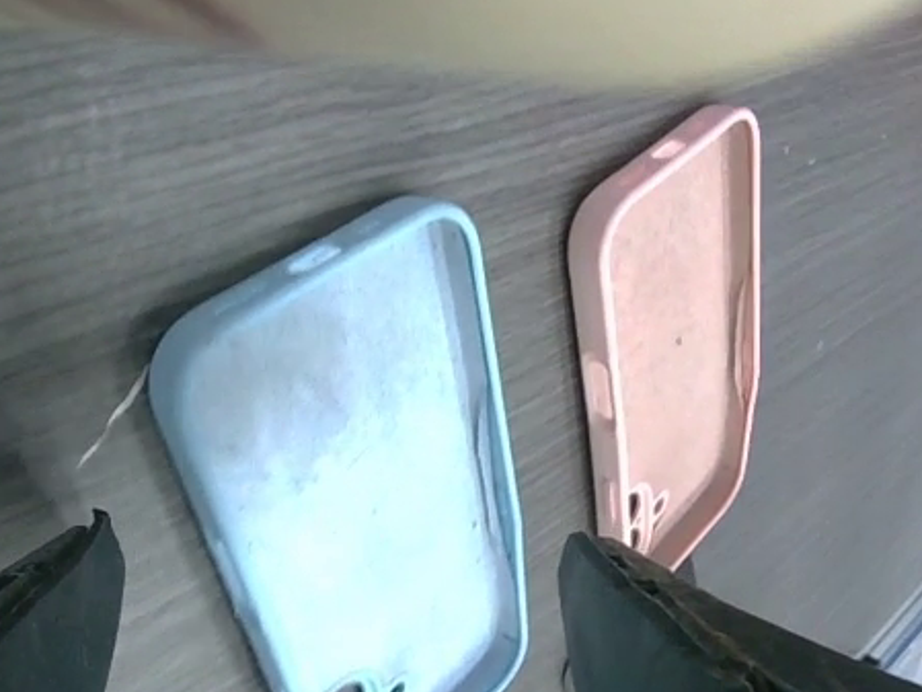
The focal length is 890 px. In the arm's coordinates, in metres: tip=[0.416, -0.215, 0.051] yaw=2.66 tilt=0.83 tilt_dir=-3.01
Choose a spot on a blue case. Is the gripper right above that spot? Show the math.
Blue case: pixel (329, 413)
Where the gripper would land: (234, 480)
Gap right in the image ≈ 0.024 m
Gap up in the image ≈ 0.007 m
Image right, in the arm's axes = (cos(yaw), sin(yaw)) = (cos(2.66), sin(2.66)) = (-0.886, 0.463)
Image up, in the arm's axes = (-sin(yaw), cos(yaw)) = (-0.463, -0.886)
Move = gap right × image right + gap up × image up = 0.024 × (-0.886, 0.463) + 0.007 × (-0.463, -0.886) = (-0.025, 0.005) m
Target = tip + move = (0.416, -0.215) + (-0.025, 0.005) = (0.391, -0.210) m
Distance to move = √((-0.025)² + 0.005²) = 0.025 m
Lined up (within 0.02 m)? 0.025 ≥ 0.02, so no
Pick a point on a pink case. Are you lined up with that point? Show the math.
Pink case: pixel (668, 224)
Where the gripper would land: (234, 480)
Gap right in the image ≈ 0.142 m
Gap up in the image ≈ 0.030 m
Image right, in the arm's axes = (cos(yaw), sin(yaw)) = (cos(2.66), sin(2.66)) = (-0.886, 0.463)
Image up, in the arm's axes = (-sin(yaw), cos(yaw)) = (-0.463, -0.886)
Move = gap right × image right + gap up × image up = 0.142 × (-0.886, 0.463) + 0.030 × (-0.463, -0.886) = (-0.140, 0.039) m
Target = tip + move = (0.416, -0.215) + (-0.140, 0.039) = (0.276, -0.176) m
Distance to move = √((-0.140)² + 0.039²) = 0.145 m
Lined up (within 0.02 m)? 0.145 ≥ 0.02, so no
